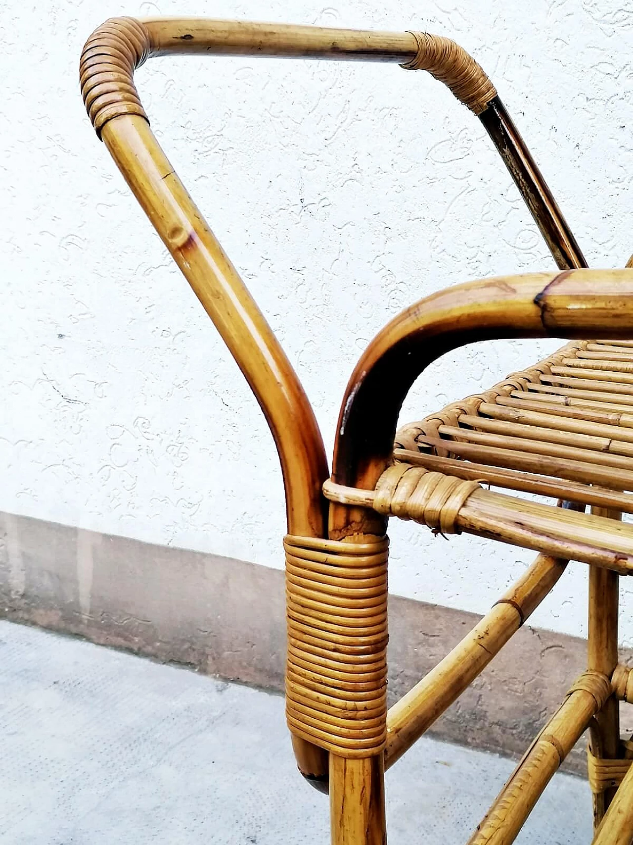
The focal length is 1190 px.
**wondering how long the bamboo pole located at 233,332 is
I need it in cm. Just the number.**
37.7

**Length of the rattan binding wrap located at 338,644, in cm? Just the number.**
11.7

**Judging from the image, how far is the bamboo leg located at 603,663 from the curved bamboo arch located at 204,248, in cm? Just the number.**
62.2

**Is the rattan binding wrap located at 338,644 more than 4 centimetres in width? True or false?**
true

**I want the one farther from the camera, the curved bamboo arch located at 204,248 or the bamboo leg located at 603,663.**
bamboo leg

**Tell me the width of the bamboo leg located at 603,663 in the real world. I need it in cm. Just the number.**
2.5

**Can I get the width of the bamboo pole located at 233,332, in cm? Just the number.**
2.5

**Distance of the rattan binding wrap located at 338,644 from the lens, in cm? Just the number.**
64.2

